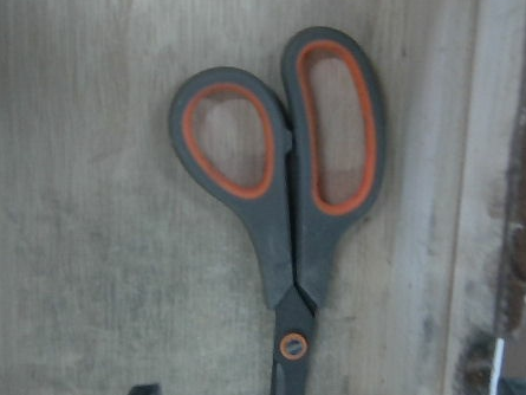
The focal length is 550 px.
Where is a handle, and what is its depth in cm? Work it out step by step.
Pixel: (323, 219)
Edges: (296, 168), (383, 162)
Apparent span = √((383 - 296)² + (168 - 162)²) = 87 px
Actual span ≈ 3.3 cm
Distance from the camera = focal length × actual span / apparent span = 550 × 3.3 / 87 = 20.9 cm
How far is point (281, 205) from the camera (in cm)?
20.2
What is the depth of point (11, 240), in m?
0.203
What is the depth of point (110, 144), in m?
0.200
